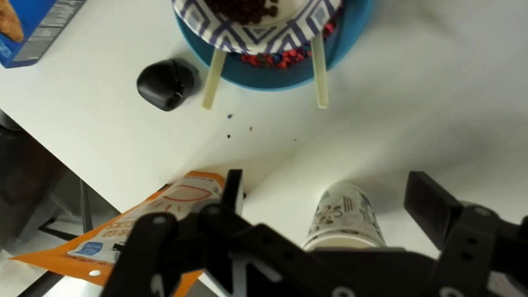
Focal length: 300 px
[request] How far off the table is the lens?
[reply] 343 mm
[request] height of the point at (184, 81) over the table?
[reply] 34 mm
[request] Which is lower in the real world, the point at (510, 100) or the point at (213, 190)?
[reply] the point at (510, 100)
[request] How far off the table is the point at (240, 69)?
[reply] 46 mm
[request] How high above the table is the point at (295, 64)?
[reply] 34 mm
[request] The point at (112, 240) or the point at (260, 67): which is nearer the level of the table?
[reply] the point at (260, 67)
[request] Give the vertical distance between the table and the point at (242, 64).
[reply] 40 mm
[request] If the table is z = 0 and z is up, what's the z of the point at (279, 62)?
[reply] 35 mm
